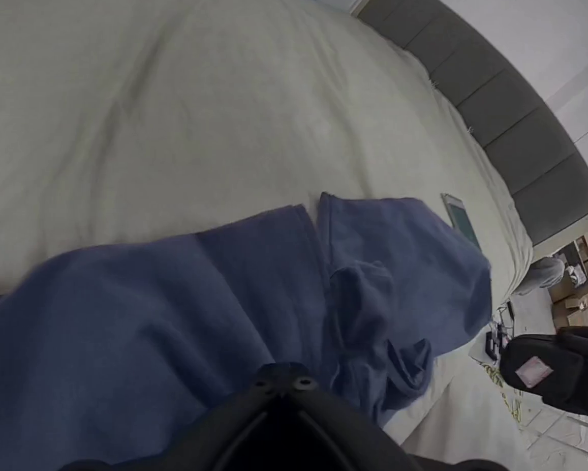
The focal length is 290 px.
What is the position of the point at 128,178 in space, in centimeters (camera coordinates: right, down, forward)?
(-10.3, -3.7, 15.9)

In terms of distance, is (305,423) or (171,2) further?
(171,2)

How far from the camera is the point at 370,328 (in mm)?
141

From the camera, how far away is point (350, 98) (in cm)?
40.7

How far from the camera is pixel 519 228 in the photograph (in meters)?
0.638

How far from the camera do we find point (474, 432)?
24.9 cm

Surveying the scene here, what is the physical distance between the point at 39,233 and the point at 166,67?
0.191 meters

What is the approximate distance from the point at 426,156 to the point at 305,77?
271 millimetres

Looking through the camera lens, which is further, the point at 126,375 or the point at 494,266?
the point at 494,266

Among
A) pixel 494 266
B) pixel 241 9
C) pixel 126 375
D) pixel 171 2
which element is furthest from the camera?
pixel 494 266

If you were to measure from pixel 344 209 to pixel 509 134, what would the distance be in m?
0.767

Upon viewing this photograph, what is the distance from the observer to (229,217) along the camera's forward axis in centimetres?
19.0

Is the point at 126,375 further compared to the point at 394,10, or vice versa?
the point at 394,10

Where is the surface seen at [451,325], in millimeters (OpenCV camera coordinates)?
(132, 74, 212)

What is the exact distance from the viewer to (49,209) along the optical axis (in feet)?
0.395

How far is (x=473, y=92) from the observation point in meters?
0.722

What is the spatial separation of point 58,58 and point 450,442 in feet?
1.817

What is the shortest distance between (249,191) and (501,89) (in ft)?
2.937

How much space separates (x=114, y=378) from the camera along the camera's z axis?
0.106 meters

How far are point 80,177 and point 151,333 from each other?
10.3 centimetres

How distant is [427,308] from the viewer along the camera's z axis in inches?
8.35

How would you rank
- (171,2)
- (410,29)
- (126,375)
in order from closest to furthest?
1. (126,375)
2. (171,2)
3. (410,29)

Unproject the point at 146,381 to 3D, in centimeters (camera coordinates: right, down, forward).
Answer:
(-7.0, 6.9, 11.4)
